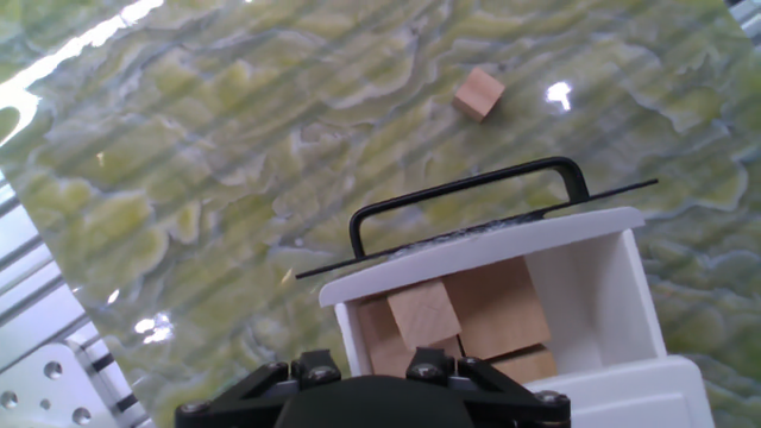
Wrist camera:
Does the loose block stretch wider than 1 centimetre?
yes

